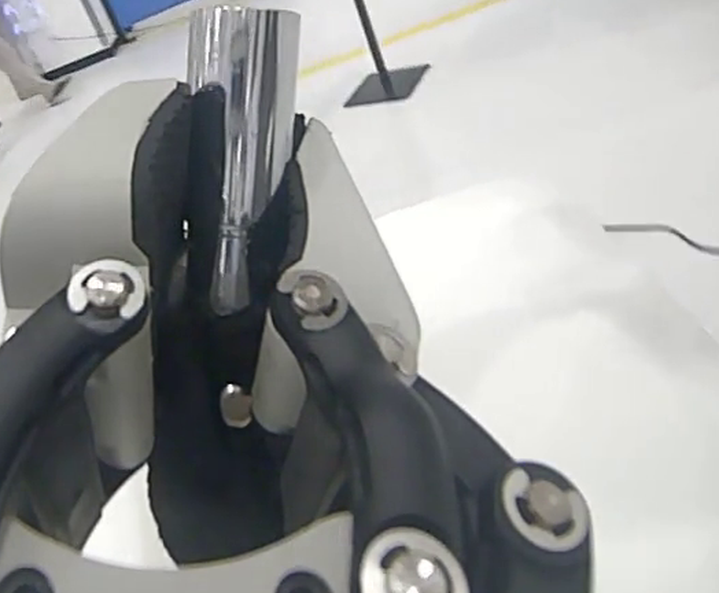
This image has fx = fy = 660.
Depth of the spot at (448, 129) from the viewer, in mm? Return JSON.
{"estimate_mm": 2241}
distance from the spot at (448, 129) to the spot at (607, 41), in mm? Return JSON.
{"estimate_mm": 646}
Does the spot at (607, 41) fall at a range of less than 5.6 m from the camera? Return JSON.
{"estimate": true}
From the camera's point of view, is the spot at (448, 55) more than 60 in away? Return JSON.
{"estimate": true}
